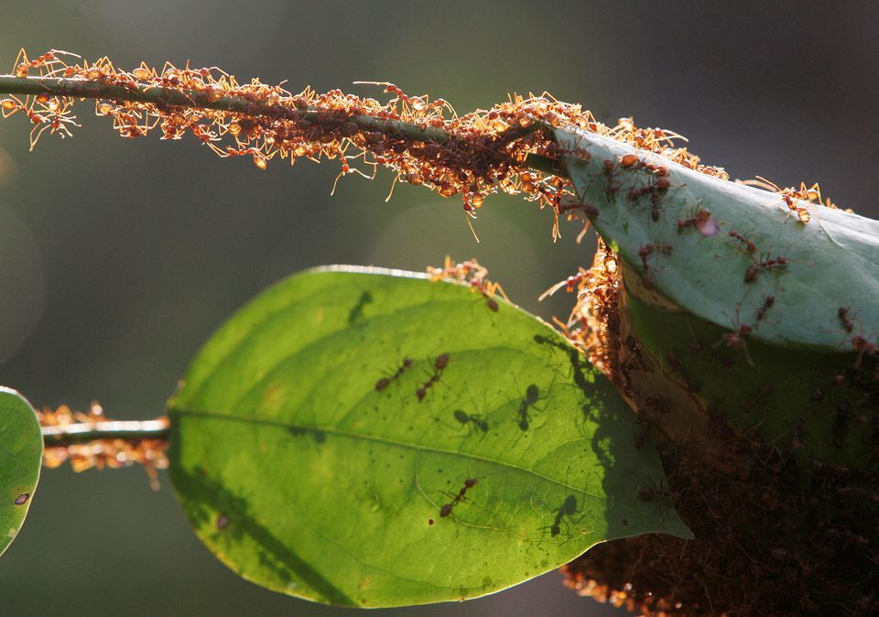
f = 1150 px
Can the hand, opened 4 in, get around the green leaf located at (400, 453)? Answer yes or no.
yes
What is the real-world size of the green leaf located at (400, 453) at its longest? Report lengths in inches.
3.4 in
